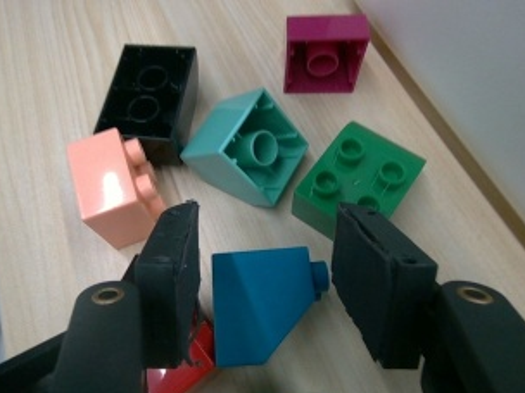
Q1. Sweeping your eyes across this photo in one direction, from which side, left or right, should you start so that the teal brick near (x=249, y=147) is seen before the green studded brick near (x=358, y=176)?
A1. Left

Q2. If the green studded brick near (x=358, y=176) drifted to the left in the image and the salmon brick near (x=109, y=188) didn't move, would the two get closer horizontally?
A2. Yes

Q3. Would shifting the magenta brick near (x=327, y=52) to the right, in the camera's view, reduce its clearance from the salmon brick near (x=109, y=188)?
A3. No

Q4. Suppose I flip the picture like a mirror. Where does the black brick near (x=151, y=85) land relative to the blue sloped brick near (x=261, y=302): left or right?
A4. Right

